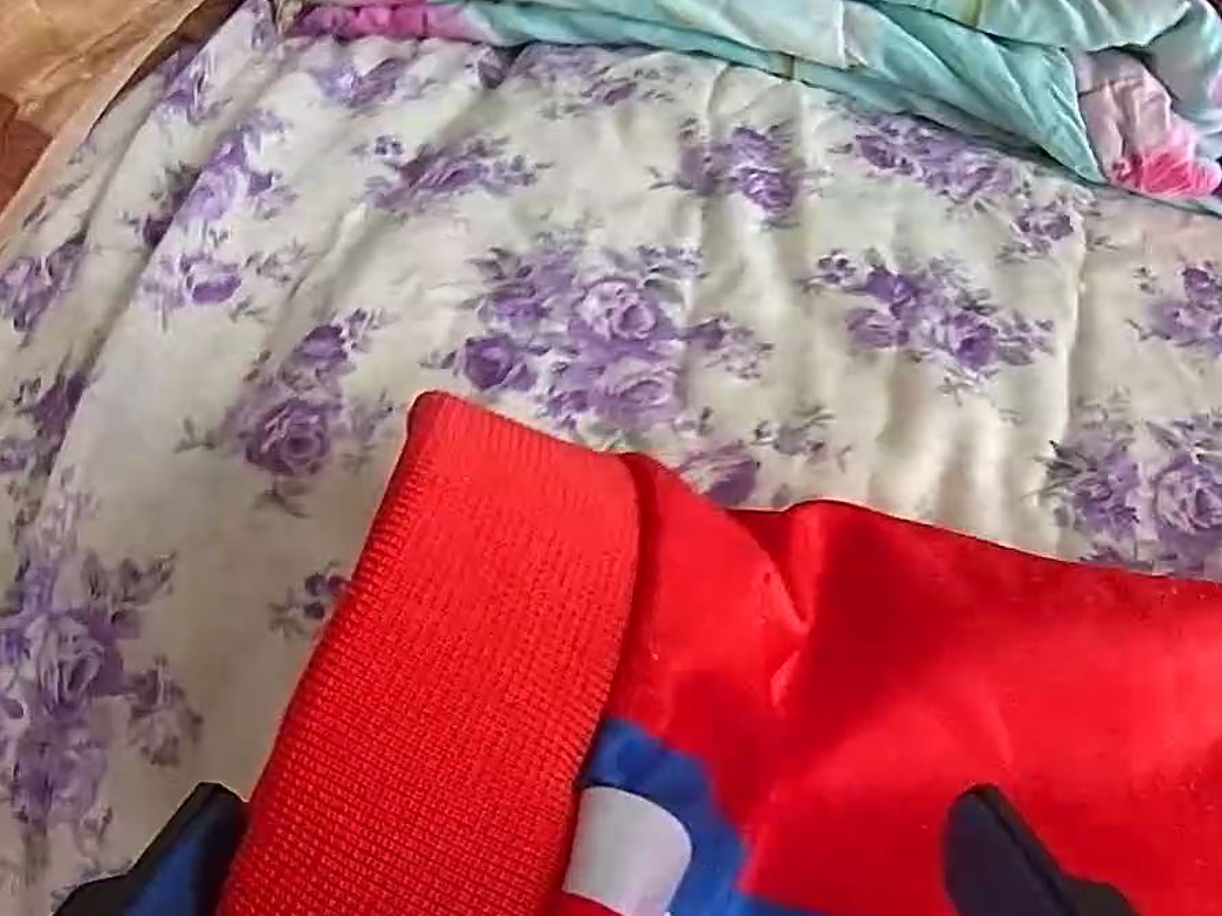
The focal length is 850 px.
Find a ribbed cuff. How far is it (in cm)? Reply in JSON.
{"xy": [401, 864], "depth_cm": 10.1}
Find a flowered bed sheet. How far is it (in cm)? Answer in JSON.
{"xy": [66, 561], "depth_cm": 16.3}
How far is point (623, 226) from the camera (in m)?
0.228
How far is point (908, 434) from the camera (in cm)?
19.1
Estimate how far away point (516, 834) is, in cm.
10.8
